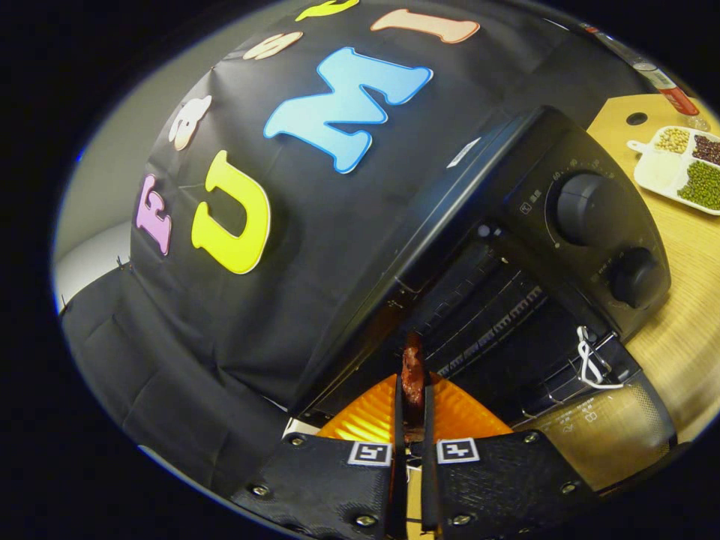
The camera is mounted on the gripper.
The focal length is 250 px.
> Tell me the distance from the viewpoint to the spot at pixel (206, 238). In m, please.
Approx. 0.587 metres
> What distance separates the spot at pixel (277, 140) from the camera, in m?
Approx. 0.430 metres
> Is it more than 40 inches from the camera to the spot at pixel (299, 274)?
No
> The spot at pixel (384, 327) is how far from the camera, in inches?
Approx. 4.4 inches
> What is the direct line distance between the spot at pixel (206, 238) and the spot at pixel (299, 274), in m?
Approx. 0.322 metres
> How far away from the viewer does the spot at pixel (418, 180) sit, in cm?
Approx. 40.8 centimetres
